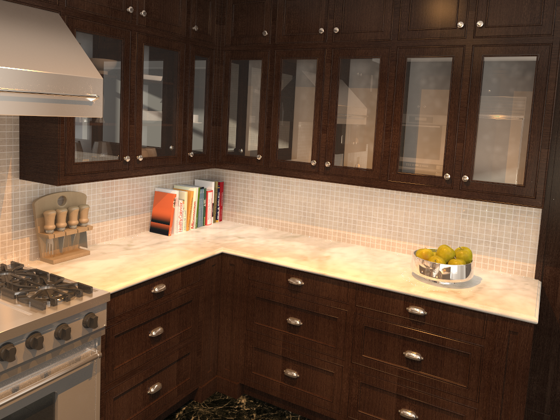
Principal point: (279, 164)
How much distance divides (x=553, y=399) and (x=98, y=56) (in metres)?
3.07

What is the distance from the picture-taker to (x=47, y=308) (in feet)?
6.31

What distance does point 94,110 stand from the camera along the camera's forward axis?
6.68 ft

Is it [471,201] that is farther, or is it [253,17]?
[253,17]

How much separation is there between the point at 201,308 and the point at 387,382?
43.3 inches

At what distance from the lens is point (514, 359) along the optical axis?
2160mm

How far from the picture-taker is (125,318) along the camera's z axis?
2297 mm

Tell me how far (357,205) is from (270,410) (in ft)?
4.38

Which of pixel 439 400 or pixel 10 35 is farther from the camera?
pixel 439 400

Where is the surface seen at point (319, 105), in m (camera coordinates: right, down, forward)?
(0.24, -0.35, 2.89)

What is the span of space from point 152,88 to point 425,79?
1508 mm

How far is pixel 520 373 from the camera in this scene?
215cm

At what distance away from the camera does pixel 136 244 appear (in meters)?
2.88

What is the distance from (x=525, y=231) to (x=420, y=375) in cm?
98

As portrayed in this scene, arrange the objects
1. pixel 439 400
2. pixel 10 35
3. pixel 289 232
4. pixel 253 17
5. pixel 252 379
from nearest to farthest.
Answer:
pixel 10 35
pixel 439 400
pixel 252 379
pixel 253 17
pixel 289 232

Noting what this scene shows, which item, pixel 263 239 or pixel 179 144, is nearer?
pixel 179 144

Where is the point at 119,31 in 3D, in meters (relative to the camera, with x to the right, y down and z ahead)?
(-0.83, -0.68, 2.48)

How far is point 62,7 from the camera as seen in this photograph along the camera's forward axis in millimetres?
2189

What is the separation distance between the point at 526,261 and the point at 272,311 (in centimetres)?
144

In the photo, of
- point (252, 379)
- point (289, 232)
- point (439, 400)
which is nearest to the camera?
point (439, 400)

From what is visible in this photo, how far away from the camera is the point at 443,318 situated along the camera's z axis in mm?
2304

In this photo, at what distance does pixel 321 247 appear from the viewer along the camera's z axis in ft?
9.97

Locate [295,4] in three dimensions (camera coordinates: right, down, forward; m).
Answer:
(0.09, -0.97, 2.94)
